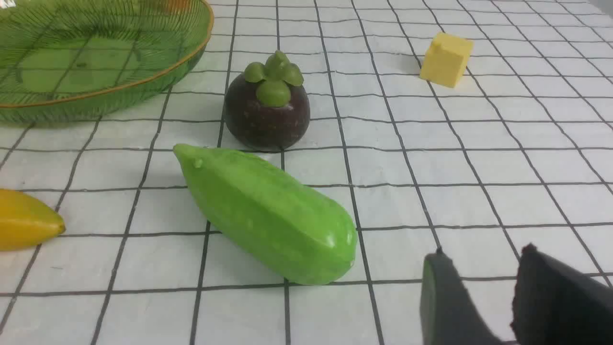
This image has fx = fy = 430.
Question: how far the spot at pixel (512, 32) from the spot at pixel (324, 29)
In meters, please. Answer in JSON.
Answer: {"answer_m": 0.227}

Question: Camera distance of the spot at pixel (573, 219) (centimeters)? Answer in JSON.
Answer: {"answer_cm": 30.6}

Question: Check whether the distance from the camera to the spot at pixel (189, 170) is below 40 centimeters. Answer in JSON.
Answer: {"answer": true}

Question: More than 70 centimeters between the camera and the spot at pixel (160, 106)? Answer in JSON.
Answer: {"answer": false}

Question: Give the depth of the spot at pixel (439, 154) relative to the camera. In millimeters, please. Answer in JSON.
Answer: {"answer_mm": 350}

